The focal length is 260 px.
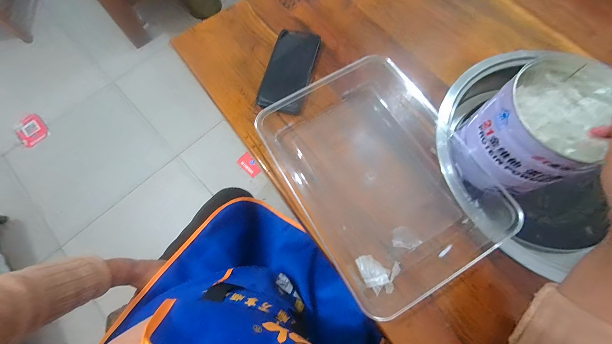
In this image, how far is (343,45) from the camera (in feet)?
1.607

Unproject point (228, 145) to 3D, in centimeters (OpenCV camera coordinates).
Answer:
(-42.1, -14.2, 140.9)

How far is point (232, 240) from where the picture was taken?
599 mm

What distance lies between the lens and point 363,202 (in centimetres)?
38.5

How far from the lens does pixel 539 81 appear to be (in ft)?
1.069

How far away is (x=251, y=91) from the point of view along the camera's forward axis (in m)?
0.459

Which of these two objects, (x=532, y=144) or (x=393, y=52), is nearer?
(x=532, y=144)

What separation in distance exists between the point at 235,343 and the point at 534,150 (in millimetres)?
375

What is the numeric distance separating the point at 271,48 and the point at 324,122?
0.616ft

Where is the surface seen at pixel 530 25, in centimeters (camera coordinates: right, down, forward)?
(42.4, -27.6, 49.0)

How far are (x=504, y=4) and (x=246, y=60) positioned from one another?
0.516m

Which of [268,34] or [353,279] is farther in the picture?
[268,34]

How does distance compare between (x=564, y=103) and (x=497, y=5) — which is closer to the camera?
(x=564, y=103)

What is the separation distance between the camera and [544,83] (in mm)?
324

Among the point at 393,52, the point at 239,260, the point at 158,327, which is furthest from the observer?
the point at 239,260

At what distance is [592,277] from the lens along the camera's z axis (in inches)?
8.94

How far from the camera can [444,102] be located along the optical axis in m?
0.443

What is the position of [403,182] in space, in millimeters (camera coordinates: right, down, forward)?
(146, 15, 388)

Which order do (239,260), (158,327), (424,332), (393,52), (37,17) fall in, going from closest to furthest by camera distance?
(158,327) < (424,332) < (393,52) < (239,260) < (37,17)

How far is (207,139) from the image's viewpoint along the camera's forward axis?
134.2 centimetres

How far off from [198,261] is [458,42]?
657mm

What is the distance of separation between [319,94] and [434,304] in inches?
13.95

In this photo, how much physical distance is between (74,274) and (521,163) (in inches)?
23.81
